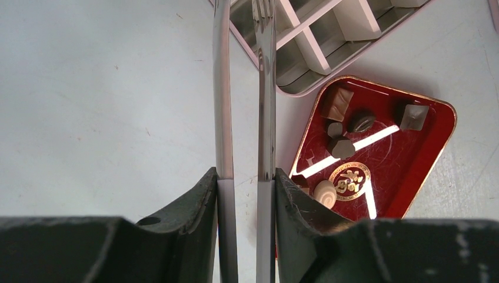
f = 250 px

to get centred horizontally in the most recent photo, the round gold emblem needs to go left.
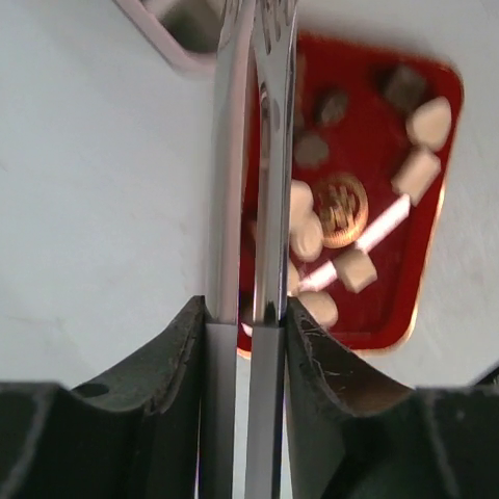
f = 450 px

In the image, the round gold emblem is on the right.
